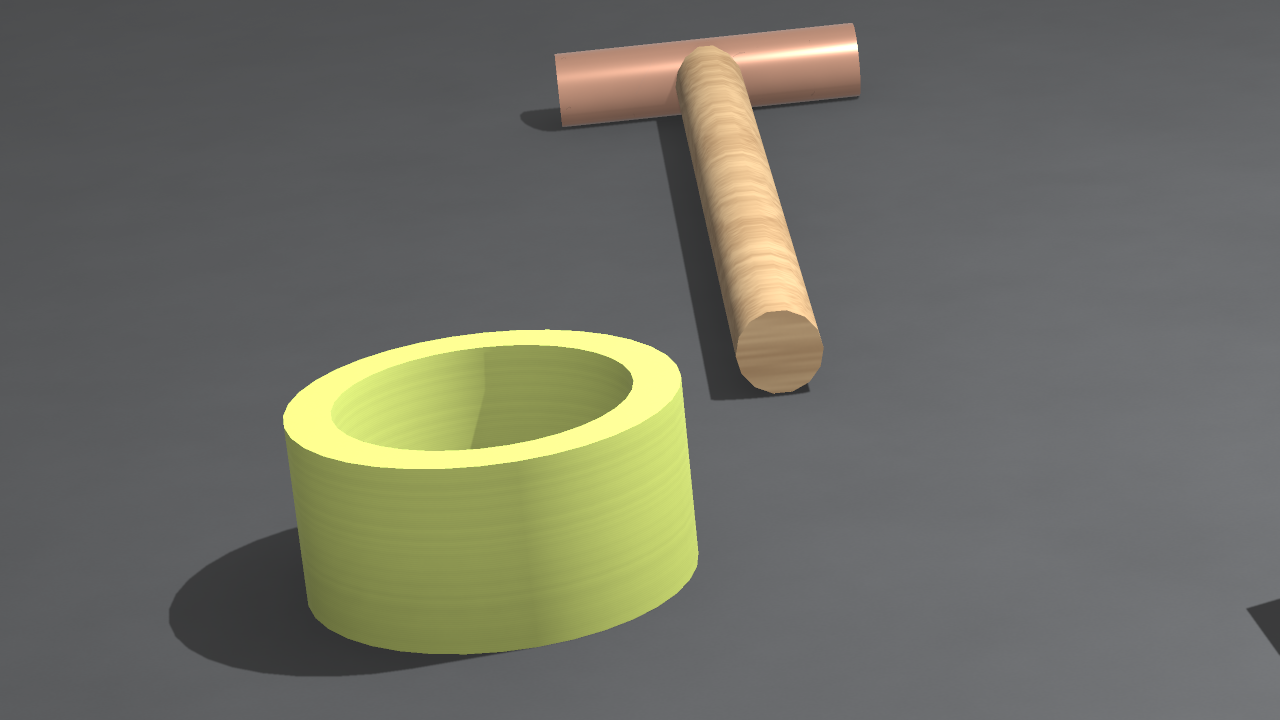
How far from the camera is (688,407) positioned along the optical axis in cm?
100.3

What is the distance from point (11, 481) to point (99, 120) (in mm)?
401

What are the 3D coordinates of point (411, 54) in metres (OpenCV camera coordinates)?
(-0.092, -0.123, 1.430)

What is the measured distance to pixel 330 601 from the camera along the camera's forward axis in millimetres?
871

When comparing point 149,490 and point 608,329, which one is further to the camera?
point 608,329

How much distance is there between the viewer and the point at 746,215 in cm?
108.6

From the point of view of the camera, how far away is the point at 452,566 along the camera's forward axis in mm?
846

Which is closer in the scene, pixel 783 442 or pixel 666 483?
pixel 666 483

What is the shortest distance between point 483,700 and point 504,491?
0.050 metres

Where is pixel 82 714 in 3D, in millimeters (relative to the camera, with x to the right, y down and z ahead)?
(-132, 84, 841)

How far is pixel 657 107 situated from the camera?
129.3cm

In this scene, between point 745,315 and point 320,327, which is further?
point 320,327

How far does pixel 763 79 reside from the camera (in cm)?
128.8

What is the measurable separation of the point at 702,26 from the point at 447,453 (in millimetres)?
606

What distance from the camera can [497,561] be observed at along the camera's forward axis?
84.5 cm

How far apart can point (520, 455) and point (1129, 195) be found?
14.70 inches

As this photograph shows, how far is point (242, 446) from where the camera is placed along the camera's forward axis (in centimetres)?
100.8

